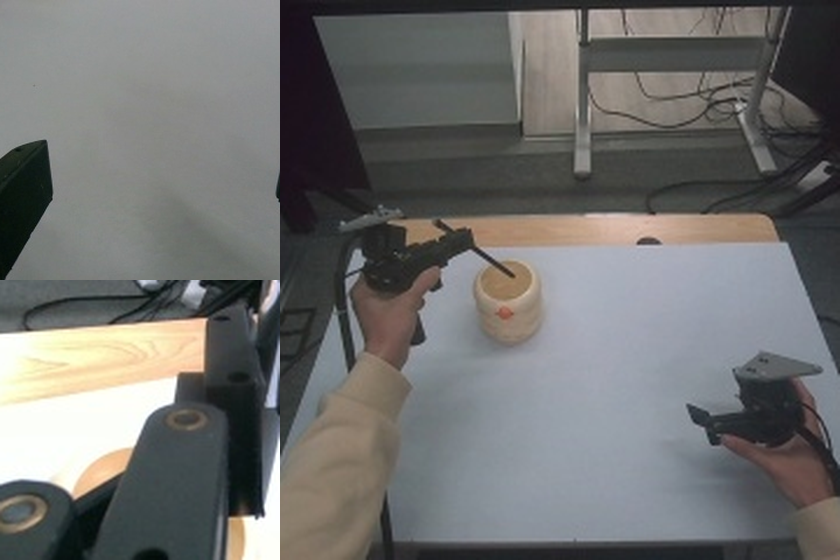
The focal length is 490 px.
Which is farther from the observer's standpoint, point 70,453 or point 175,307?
point 175,307

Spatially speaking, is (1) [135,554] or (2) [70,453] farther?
(2) [70,453]

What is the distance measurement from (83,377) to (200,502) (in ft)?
1.26

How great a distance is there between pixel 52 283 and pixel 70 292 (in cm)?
6.5

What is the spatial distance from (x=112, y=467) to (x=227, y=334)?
146 millimetres

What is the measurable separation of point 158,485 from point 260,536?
29.7 centimetres

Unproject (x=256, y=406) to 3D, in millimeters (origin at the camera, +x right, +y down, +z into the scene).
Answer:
(20, -2, 83)

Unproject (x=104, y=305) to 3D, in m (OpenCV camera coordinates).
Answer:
(-0.117, -0.395, 1.716)

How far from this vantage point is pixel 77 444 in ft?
1.17

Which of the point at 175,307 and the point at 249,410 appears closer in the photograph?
the point at 249,410

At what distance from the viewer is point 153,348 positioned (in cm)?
49.8

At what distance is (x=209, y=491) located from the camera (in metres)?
0.06

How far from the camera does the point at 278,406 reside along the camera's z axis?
99mm

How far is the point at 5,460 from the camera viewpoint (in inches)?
13.09

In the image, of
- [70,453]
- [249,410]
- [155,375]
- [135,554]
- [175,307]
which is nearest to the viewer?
[135,554]

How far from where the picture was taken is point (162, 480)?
6.7cm

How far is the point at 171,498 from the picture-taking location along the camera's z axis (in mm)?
63

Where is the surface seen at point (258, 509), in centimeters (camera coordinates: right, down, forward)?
(2.2, 1.7, 9.0)

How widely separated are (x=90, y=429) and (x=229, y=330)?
0.895 feet

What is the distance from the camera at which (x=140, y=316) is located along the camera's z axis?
1725 millimetres

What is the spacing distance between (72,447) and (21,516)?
0.943ft

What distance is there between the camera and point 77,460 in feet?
0.73

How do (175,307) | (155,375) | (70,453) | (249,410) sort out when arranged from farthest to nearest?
(175,307)
(155,375)
(70,453)
(249,410)
